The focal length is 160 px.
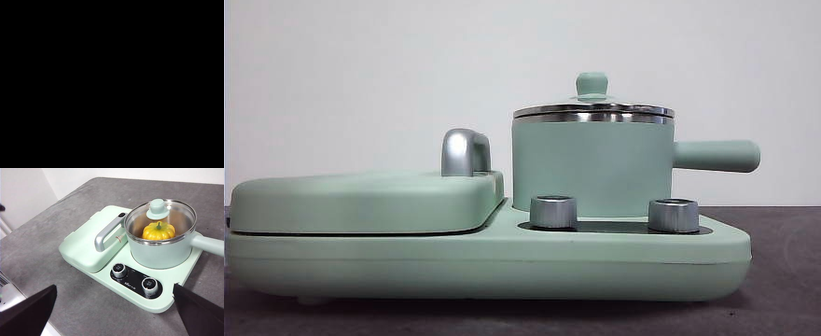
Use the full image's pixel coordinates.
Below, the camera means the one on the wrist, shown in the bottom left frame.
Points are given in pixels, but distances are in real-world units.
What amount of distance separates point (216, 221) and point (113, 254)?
1.174 feet

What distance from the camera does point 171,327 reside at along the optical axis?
1.089 feet

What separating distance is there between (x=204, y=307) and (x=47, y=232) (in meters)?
0.742

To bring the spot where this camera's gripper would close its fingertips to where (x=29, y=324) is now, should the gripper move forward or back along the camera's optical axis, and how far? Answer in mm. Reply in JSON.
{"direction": "back", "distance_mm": 33}

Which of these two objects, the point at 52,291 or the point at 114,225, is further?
the point at 114,225

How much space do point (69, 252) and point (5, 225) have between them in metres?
1.226

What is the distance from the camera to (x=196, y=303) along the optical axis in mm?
91

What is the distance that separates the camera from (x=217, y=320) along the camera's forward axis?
0.247 ft

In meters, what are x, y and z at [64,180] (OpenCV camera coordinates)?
(-0.425, -0.596, 1.334)

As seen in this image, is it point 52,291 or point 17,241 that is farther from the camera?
point 17,241

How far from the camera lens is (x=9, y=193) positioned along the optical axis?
129.9 cm

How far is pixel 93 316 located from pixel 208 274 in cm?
30.3

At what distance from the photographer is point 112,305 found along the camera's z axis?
39.8cm

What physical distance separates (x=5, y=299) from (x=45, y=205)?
124.1 cm

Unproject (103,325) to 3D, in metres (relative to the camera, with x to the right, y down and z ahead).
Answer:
(-0.026, 0.172, 0.370)

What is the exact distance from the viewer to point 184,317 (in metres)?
0.106

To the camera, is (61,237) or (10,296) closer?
(10,296)

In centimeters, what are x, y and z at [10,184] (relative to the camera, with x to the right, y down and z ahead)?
(-84.1, -54.4, 127.2)

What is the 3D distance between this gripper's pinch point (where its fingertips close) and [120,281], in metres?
0.256

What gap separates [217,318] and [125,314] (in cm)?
32.3

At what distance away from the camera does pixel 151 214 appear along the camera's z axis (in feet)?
1.124

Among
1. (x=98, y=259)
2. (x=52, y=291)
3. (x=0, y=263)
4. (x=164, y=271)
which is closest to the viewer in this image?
(x=52, y=291)

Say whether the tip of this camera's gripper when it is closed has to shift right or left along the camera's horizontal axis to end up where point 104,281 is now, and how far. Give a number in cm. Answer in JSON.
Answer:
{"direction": "left", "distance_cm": 2.6}

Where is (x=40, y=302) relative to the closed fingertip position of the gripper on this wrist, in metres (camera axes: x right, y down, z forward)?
(-0.047, 0.002, -0.024)

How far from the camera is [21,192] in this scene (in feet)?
4.453

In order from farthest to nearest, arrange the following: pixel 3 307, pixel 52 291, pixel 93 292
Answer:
pixel 3 307
pixel 93 292
pixel 52 291

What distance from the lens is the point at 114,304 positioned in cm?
40.0
